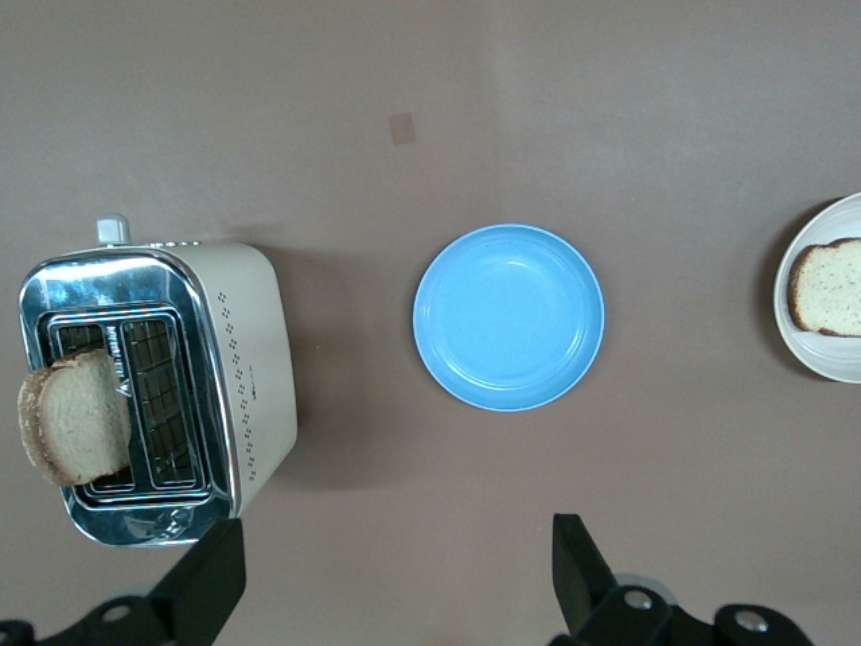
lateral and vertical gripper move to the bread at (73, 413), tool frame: 26.3cm to the left, then 2.2cm down
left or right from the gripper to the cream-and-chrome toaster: left
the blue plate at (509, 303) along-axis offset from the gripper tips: 39.6cm
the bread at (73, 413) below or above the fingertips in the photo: above
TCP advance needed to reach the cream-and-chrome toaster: 23.5cm
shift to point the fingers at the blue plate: 8.9cm to the right, then 5.5cm up
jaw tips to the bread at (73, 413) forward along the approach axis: 22.4cm
